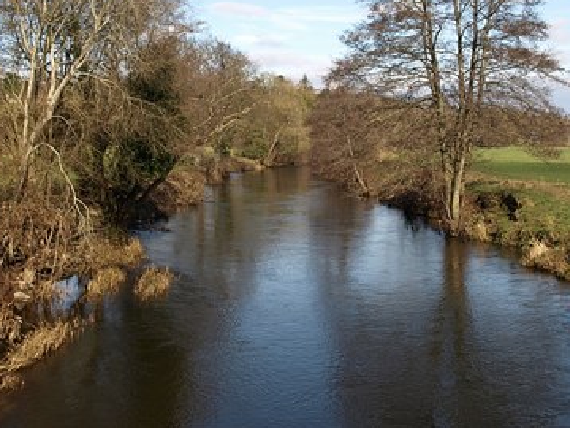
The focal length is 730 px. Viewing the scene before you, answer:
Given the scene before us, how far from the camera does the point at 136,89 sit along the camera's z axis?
81.4 feet

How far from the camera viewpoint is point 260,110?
6330cm

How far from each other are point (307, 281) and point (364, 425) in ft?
32.5

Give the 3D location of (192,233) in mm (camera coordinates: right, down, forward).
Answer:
(-3721, 780, 29654)

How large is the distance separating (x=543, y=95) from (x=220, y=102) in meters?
13.9

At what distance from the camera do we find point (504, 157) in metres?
74.3

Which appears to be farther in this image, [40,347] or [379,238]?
[379,238]

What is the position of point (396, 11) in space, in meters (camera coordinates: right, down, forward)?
(4.33, -7.84, 27.93)

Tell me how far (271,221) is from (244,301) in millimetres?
14690

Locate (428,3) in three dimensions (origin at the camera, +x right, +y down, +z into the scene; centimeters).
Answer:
(560, -819, 2805)

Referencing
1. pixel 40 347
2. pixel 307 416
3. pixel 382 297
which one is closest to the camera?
pixel 307 416

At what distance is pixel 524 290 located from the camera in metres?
19.2

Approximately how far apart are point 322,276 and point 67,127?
9.55 m

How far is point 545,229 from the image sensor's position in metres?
24.5

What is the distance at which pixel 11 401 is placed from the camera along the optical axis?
11.7 m

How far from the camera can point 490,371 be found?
522 inches

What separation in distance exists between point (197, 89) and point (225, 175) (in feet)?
90.8

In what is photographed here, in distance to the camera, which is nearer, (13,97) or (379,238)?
(13,97)

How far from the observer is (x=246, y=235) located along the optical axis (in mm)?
28842

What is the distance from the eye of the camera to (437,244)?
27.3 metres

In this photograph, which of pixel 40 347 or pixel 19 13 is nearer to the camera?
pixel 40 347

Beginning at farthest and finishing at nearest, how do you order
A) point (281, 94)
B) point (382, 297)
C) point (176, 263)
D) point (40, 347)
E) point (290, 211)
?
point (281, 94) → point (290, 211) → point (176, 263) → point (382, 297) → point (40, 347)

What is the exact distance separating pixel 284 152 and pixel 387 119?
1819 inches
